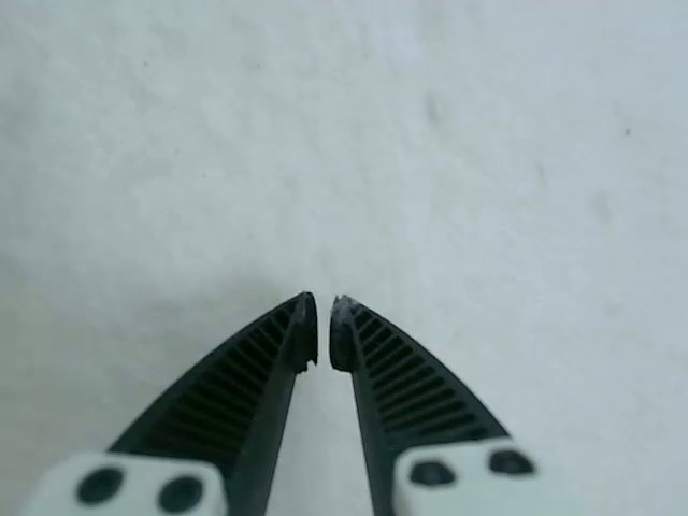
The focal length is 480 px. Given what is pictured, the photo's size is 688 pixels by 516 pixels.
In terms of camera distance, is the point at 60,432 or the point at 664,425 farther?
the point at 664,425

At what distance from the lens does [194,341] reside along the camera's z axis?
0.16 m

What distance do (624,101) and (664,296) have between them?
8.4 centimetres

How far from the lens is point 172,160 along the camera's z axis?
0.541 feet

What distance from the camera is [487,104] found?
7.67 inches

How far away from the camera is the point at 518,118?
0.646 feet

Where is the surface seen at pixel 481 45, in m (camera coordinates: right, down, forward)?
(0.051, -0.087, 0.198)

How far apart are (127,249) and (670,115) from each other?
0.746 feet

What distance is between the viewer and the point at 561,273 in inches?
7.51

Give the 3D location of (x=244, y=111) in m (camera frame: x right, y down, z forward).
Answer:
(-0.039, -0.052, 0.173)

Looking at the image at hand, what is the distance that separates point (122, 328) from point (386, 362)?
9.3 centimetres

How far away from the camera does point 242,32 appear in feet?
0.58

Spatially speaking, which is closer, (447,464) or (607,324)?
(447,464)

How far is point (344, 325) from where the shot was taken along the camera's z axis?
0.415ft

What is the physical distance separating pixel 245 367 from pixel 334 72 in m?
0.12

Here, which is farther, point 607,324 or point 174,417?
point 607,324

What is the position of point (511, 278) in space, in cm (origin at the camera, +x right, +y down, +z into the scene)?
(6.0, 0.8, 18.6)

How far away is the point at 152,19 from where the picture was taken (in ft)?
0.56

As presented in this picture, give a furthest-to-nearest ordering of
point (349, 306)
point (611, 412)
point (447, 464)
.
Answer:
point (611, 412) > point (349, 306) > point (447, 464)

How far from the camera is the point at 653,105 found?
8.35 inches

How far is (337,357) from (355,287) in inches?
1.82

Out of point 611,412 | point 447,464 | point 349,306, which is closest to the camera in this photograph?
point 447,464

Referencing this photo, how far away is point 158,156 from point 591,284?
16.9 cm
